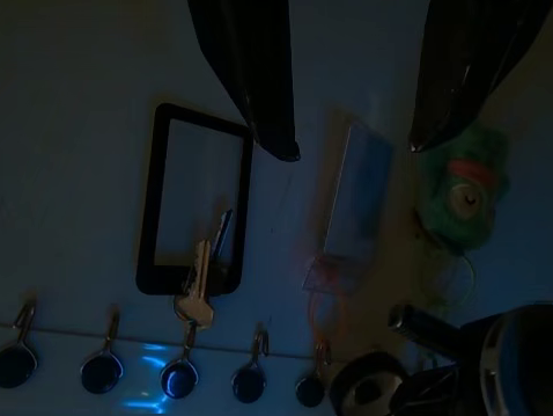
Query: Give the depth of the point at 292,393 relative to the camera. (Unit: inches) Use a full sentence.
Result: Along the camera's viewing axis, the point at 292,393 is 12.2 in out.
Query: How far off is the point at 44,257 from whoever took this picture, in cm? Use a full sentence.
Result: Seen from the camera, the point at 44,257 lies at a depth of 26.5 cm.
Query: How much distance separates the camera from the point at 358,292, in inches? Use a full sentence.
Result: The camera sees the point at 358,292 at a depth of 13.0 in.
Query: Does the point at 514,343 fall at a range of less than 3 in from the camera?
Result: no
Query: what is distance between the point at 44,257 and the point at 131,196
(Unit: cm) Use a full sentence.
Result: The distance separating the point at 44,257 and the point at 131,196 is roughly 5.6 cm.
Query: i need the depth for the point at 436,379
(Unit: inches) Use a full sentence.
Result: The range from the camera to the point at 436,379 is 9.1 in.
